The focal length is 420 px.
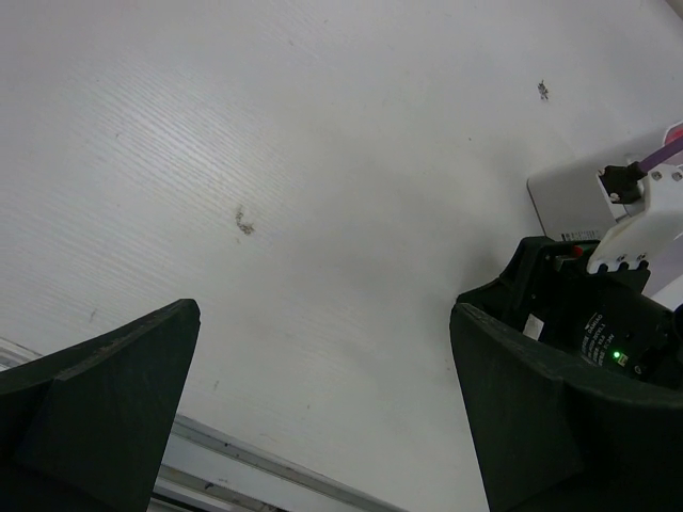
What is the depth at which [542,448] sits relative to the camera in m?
0.08

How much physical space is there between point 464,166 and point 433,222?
67 millimetres

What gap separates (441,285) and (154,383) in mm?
295

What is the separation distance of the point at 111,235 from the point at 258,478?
0.20m

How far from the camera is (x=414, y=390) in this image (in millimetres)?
353

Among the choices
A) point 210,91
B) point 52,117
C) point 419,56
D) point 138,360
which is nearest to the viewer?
point 138,360

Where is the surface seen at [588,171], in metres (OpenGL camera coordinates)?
(0.220, 0.080, -0.360)

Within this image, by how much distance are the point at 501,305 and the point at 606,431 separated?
267mm

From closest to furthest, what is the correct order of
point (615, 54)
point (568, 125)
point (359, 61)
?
point (359, 61) → point (568, 125) → point (615, 54)

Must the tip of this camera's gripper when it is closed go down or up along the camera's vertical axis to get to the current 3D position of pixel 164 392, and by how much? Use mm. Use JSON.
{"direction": "down", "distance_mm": 21}

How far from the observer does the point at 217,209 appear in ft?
1.00

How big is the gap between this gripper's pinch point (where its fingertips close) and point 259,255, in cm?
17.4

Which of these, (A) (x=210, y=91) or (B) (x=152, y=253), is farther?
(A) (x=210, y=91)

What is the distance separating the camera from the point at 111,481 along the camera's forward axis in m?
0.10

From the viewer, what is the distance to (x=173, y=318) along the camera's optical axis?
0.421ft

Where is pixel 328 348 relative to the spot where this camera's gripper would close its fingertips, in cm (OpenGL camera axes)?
(-0.1, -5.0, -17.8)

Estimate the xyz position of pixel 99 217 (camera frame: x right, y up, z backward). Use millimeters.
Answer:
(-158, 30, -276)

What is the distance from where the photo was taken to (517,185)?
0.42 m

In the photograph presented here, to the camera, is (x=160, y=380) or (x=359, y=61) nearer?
(x=160, y=380)

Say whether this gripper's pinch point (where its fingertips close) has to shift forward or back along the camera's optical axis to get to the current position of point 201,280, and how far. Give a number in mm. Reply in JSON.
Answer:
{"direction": "forward", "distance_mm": 147}

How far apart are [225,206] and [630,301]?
10.78 inches

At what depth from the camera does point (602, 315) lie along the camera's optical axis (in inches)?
10.22

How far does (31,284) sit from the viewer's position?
25.8 cm

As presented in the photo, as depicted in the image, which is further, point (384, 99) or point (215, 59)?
point (384, 99)

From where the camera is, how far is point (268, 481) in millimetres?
305

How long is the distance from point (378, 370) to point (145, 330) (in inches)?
10.07

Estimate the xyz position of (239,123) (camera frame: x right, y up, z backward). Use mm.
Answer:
(-74, 106, -317)
